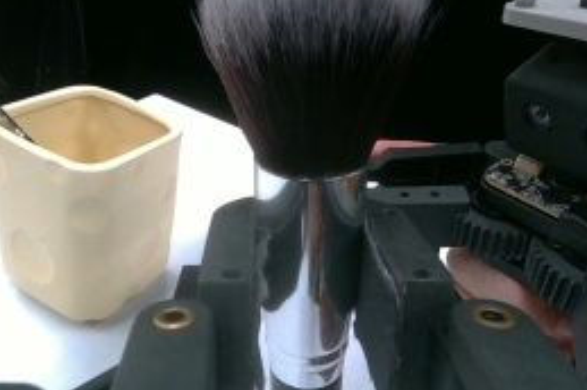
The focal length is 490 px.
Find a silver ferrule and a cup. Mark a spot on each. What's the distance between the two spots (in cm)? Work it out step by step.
Silver ferrule: at (309, 214), depth: about 8.2 cm
Cup: at (82, 184), depth: about 22.8 cm
Gap across the image: about 9.1 cm
Depth gap = 22.8 - 8.2 = 14.6 cm
Total distance = sqrt(gap across the image^2 + depth gap^2) = sqrt(9.1^2 + 14.6^2) = 17.2 cm
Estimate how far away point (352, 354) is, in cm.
31.0
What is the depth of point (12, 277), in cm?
28.9
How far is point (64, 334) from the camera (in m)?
0.279
